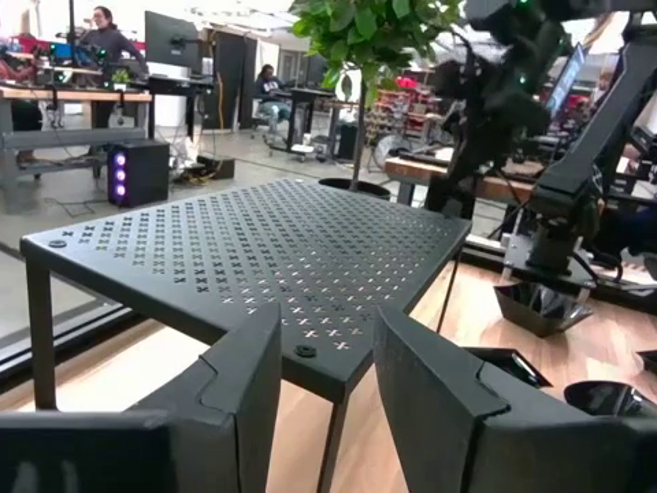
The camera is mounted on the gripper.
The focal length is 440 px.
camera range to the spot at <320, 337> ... 0.21 metres.
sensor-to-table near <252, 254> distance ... 0.30 metres.
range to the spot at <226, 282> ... 0.25 metres.
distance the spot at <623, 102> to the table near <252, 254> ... 0.62 metres.
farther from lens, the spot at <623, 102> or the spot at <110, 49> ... The spot at <110, 49>.
